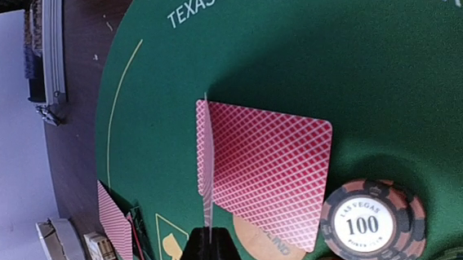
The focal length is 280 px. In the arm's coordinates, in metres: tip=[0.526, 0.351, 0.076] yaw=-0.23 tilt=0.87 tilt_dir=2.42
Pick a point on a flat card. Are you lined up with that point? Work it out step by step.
Flat card: at (271, 172)
Where the gripper would land if lowered vertically: (279, 200)
Error right in the image ≈ -0.005 m
Error up in the image ≈ 0.014 m
Image right, in the arm's axes = (cos(yaw), sin(yaw)) = (cos(-0.23), sin(-0.23)) = (0.974, -0.228)
Image up, in the arm's axes = (-sin(yaw), cos(yaw)) = (0.228, 0.974)
Move = error right × image right + error up × image up = -0.005 × (0.974, -0.228) + 0.014 × (0.228, 0.974) = (-0.002, 0.015) m
New position = tip + move = (0.526, 0.351) + (-0.002, 0.015) = (0.524, 0.366) m
Length of the move = √((-0.002)² + 0.015²) = 0.015 m
Lined up (within 0.02 m)? 0.015 < 0.02, so yes
